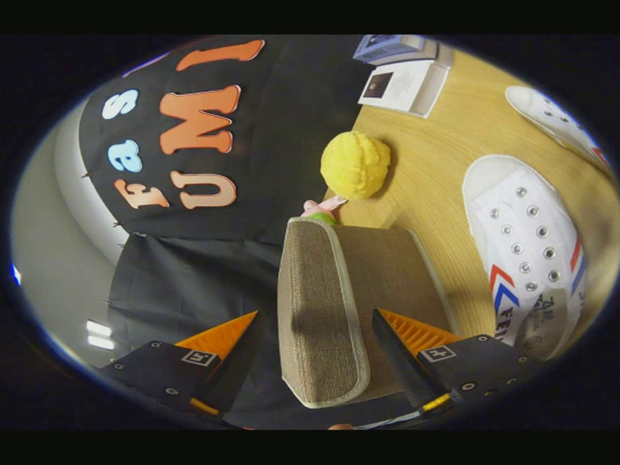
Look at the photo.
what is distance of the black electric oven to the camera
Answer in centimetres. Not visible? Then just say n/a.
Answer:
n/a
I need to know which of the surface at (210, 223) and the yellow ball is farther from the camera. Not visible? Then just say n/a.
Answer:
The surface at (210, 223)
